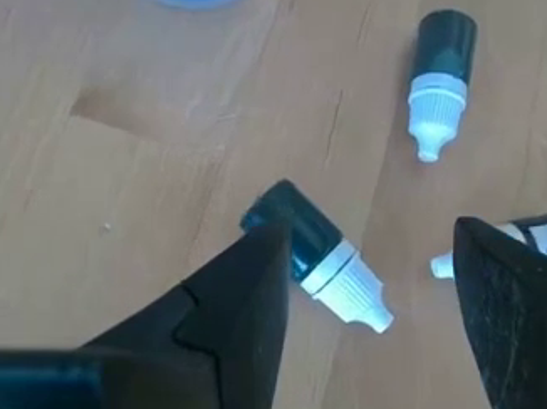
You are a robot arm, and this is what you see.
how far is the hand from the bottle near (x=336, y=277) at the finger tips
3 centimetres.
